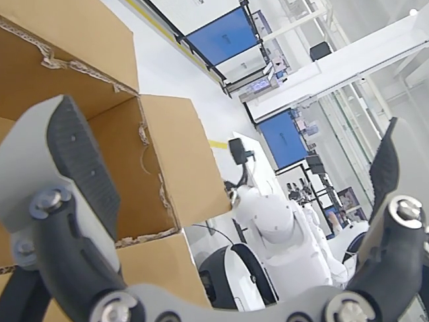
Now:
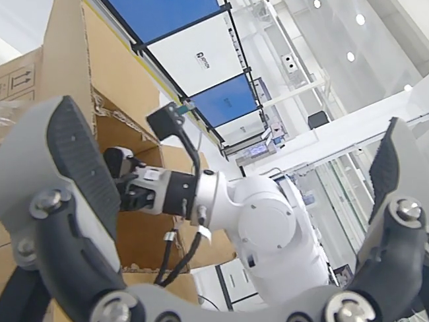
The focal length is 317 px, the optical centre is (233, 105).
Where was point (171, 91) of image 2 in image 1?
[166, 30]
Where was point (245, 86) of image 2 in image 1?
[243, 21]
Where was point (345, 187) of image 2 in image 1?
[348, 116]
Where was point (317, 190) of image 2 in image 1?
[321, 120]
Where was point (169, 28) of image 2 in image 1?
out of view
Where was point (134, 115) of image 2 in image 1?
[102, 65]
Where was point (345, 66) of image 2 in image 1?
out of view
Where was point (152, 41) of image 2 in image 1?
out of view
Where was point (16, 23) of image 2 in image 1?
out of view
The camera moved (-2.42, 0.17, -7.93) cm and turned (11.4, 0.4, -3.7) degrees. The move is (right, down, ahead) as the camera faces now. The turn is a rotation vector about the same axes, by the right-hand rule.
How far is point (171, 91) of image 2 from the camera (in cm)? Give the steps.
Match in image 1: (166, 30)
Lens distortion: small
Without the rotation = (166, 30) rotated by (-11.4, -0.4, 3.7) degrees = (168, 90)
Parallax in x = 168 - 171 = -3 px, too small to triangulate
Depth ≈ 431.9 cm
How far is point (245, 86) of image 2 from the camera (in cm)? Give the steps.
Match in image 1: (243, 21)
Lens distortion: small
Without the rotation = (243, 21) rotated by (-11.4, -0.4, 3.7) degrees = (244, 87)
Parallax in x = 244 - 245 = -1 px, too small to triangulate
Depth ≈ 480.6 cm
